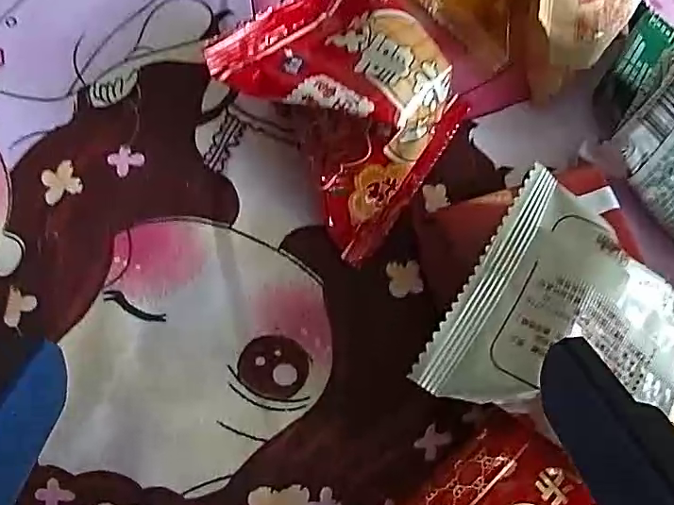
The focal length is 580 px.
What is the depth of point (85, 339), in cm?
14.9
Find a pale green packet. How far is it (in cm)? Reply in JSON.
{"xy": [550, 277], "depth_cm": 13.4}
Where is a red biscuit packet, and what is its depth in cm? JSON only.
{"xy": [341, 51], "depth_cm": 15.5}
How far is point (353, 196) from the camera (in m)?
0.169
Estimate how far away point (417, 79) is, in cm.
15.0
